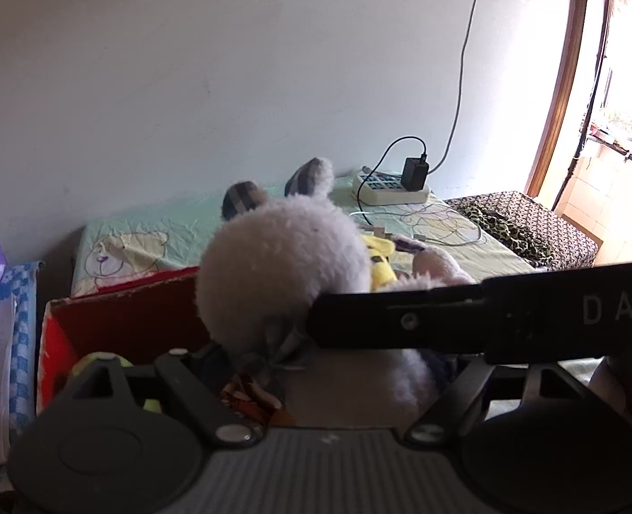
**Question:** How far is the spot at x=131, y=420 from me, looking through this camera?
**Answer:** around 5.7 cm

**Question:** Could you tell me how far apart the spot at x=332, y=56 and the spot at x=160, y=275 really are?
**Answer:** around 56.9 cm

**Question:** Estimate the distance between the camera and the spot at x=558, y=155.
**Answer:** around 121.8 cm

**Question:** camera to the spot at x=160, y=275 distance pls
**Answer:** around 25.2 cm

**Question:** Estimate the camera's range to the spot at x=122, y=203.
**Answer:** around 55.7 cm

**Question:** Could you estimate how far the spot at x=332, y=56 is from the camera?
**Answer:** around 59.3 cm

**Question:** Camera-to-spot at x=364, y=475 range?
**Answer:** around 4.9 cm

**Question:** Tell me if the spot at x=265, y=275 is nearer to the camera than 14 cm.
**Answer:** yes

